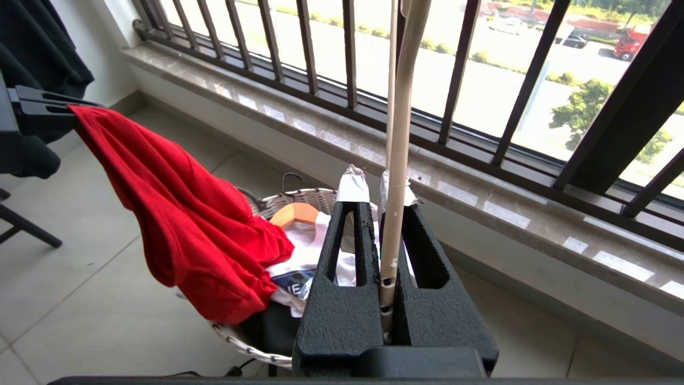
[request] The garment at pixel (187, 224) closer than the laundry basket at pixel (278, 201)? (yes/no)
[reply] Yes.
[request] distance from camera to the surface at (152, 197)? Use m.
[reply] Roughly 0.374 meters from the viewpoint.
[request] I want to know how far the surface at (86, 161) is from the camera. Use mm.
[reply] It's roughly 1318 millimeters from the lens.
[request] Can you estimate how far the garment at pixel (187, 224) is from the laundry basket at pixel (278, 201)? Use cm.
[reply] approx 33.4 centimeters
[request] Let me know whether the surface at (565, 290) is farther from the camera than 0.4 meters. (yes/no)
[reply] Yes.
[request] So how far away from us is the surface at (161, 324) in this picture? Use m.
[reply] About 0.909 meters.
